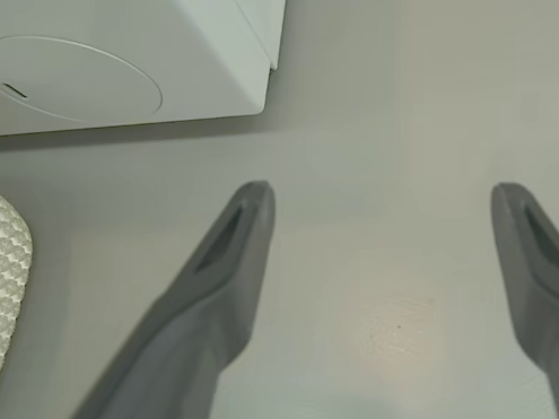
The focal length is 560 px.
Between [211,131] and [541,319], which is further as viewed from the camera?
[211,131]

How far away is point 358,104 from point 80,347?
0.276m

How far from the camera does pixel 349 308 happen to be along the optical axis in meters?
0.369

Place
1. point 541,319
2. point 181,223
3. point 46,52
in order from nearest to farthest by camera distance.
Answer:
point 541,319, point 46,52, point 181,223

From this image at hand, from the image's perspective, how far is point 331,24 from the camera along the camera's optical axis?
48.1 cm

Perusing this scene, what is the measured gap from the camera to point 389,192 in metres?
0.394

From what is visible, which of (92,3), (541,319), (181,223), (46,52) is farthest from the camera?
(181,223)

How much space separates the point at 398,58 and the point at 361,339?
230 millimetres

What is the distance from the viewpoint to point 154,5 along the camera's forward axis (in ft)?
1.034

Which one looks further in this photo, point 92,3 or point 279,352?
point 279,352

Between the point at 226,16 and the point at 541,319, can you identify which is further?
the point at 226,16

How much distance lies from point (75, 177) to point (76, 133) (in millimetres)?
48

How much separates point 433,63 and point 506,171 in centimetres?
11.4

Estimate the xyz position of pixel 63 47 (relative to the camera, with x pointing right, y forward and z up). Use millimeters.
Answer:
(-134, 362, 101)

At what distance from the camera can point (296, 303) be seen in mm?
383

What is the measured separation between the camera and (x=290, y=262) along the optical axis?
1.305ft

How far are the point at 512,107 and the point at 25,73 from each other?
0.342m

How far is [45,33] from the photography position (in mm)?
349

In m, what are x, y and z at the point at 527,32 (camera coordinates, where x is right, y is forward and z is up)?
(0.195, 0.410, 0.140)

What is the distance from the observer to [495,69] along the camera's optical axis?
40.6 centimetres

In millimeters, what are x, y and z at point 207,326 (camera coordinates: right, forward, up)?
(-11, 83, -17)

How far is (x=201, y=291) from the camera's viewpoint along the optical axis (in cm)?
8.7

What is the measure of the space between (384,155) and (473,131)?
6.8 centimetres
